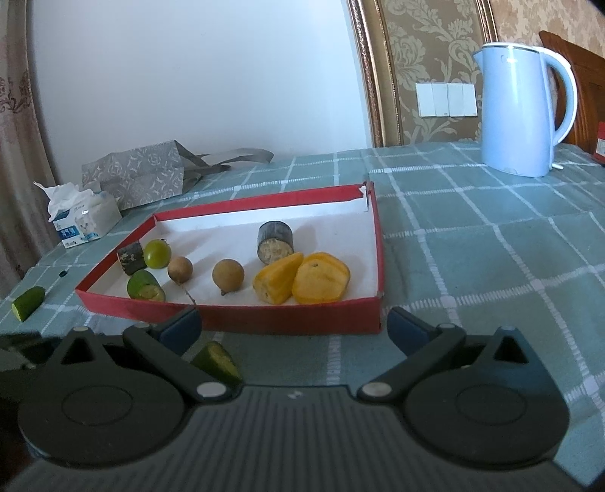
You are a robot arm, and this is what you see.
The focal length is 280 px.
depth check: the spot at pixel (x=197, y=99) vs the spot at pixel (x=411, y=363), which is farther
The spot at pixel (x=197, y=99).
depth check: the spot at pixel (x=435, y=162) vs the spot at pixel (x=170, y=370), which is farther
The spot at pixel (x=435, y=162).
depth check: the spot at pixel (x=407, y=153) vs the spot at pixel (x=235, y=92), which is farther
The spot at pixel (x=235, y=92).
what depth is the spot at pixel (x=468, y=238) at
254mm.
